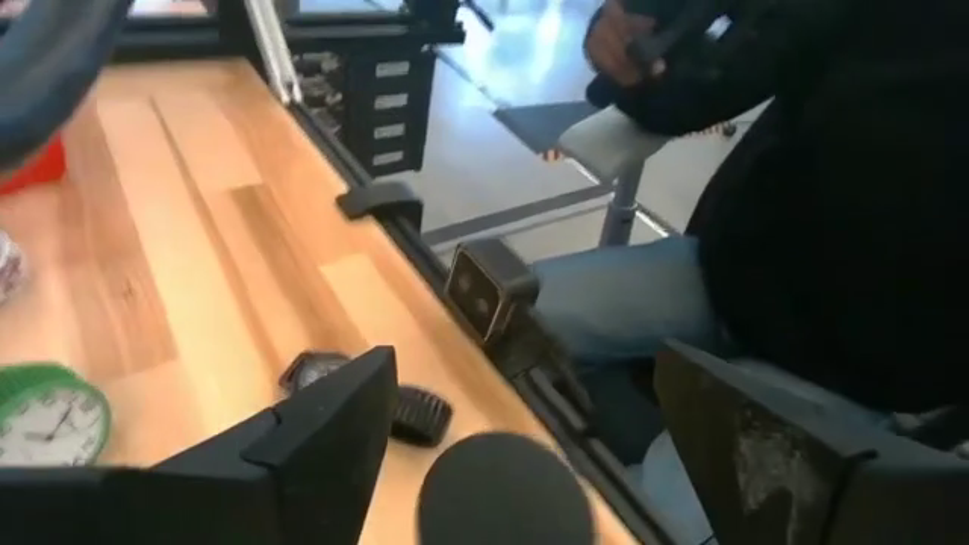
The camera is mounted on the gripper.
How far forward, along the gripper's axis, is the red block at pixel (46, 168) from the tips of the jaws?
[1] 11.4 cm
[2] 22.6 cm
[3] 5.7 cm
[2] 22.6 cm
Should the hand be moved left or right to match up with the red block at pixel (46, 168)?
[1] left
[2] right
[1] left
